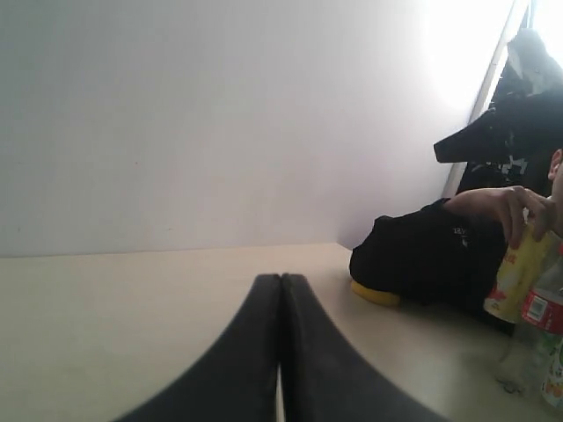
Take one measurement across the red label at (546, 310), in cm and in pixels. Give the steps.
Actual span ≈ 3.4 cm
Edges: (538, 327), (551, 302)
Span in pixels = sqrt((551 - 538)^2 + (327 - 302)^2) = 28 px
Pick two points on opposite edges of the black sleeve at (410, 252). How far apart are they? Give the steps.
Actual span ≈ 15.5 cm
Edges: (408, 298), (413, 213)
Span in pixels = sqrt((413 - 408)^2 + (298 - 213)^2) = 85 px
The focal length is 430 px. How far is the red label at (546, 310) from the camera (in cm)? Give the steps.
Depth = focal length * actual span / span in pixels = 430 * 3.4 / 28 = 52.2 cm
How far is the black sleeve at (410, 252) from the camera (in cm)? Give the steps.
Depth = focal length * actual span / span in pixels = 430 * 15.5 / 85 = 78.4 cm
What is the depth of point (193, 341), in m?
0.559
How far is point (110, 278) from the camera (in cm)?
66.4
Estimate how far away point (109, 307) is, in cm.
58.4
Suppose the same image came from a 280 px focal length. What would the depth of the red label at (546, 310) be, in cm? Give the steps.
Depth = focal length * actual span / span in pixels = 280 * 3.4 / 28 = 34.0 cm
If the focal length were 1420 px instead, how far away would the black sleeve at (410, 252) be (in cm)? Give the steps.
Depth = focal length * actual span / span in pixels = 1420 * 15.5 / 85 = 258.9 cm
